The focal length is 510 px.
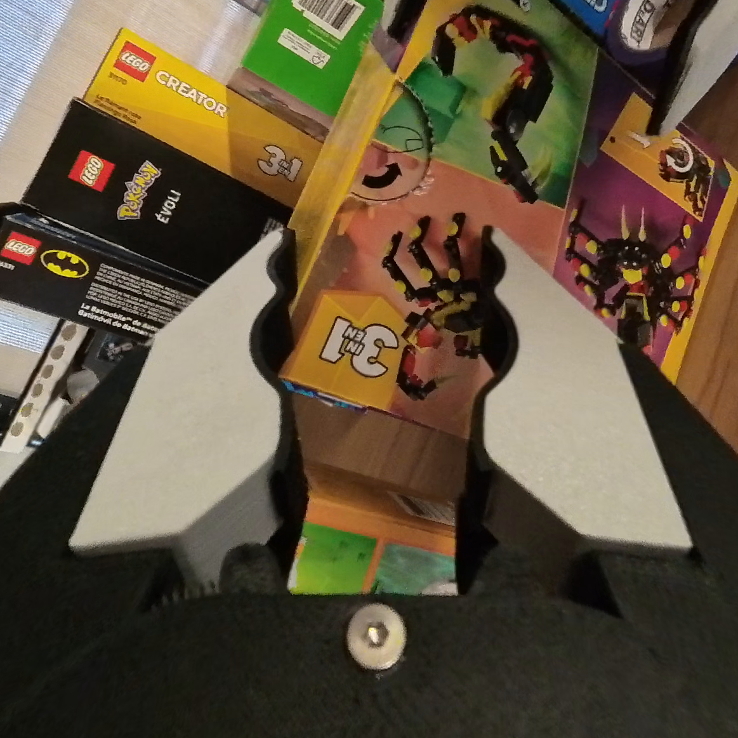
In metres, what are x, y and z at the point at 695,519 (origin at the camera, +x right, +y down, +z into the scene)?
(0.041, 0.018, 0.067)

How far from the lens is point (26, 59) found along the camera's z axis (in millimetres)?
515

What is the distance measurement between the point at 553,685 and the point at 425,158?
123 millimetres

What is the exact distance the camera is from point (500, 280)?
0.109 metres

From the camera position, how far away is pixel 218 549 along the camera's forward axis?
0.073 meters

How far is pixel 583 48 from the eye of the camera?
149mm

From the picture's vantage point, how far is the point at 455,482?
200 mm

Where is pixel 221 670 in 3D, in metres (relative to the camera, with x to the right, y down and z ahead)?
(-0.013, 0.027, 0.055)

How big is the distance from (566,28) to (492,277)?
99 mm

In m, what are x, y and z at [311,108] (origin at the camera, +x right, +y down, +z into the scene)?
(-0.036, -0.170, 0.305)

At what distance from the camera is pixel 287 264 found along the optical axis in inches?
4.81

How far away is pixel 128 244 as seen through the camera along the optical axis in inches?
13.08

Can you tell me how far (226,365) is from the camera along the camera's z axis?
0.090 metres

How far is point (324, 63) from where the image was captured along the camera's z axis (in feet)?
0.883
